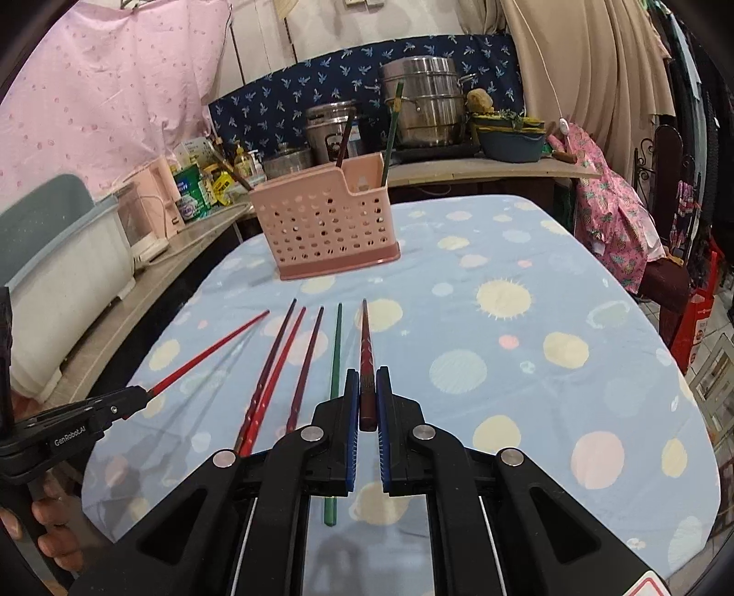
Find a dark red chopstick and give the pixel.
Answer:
(366,339)

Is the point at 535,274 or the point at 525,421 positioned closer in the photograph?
the point at 525,421

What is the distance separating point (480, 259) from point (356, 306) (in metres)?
0.17

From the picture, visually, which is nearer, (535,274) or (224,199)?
(535,274)

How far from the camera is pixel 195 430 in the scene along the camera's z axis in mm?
226

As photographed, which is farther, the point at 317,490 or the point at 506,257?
the point at 506,257

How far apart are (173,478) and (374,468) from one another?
191 mm

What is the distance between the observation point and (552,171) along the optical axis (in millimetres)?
609

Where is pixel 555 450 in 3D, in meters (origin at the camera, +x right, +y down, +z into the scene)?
(0.129, 0.099, 0.148)

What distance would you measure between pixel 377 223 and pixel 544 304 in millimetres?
231

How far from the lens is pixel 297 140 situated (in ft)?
3.69

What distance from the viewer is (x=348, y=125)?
0.29 meters

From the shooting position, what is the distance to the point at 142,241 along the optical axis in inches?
20.95

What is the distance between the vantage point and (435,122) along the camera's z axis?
2.414 feet

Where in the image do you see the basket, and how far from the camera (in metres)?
(326, 225), 0.364 metres

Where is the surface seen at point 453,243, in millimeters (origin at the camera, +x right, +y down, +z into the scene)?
(124, -94, 396)

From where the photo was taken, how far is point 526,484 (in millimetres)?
49

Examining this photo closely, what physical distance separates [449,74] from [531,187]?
0.45 meters

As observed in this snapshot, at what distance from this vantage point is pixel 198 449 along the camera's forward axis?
0.679 ft
